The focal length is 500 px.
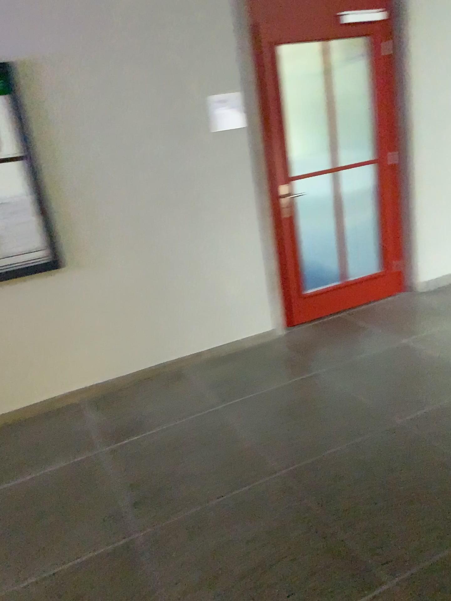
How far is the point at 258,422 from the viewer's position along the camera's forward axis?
2641 millimetres

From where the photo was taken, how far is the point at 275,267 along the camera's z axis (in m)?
3.63

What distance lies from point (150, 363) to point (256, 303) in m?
0.87

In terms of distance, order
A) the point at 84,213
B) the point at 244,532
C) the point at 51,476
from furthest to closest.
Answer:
the point at 84,213
the point at 51,476
the point at 244,532

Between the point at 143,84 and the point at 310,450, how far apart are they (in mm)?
2261

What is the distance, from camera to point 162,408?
9.63 feet

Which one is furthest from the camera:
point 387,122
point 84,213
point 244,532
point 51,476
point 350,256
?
point 350,256

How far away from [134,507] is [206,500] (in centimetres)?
32

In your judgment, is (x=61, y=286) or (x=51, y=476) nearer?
(x=51, y=476)

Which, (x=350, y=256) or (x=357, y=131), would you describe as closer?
(x=357, y=131)

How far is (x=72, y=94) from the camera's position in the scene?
2.82 meters

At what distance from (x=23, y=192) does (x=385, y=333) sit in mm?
2495

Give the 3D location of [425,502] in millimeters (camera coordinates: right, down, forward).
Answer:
(777, 807, 1929)

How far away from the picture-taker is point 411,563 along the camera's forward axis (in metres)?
1.69

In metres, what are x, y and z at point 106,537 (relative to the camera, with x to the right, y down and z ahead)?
(-0.48, 0.98, 2.00)

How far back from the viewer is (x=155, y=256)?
3.22 metres

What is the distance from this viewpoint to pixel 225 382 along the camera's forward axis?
3.13m

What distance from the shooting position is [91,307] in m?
3.12

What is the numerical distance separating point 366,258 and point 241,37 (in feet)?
6.71

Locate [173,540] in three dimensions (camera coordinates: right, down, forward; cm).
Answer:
(-20, 96, 194)

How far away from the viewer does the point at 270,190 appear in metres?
3.42

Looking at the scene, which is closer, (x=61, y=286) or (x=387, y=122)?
(x=61, y=286)

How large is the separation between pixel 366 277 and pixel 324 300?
0.48 metres
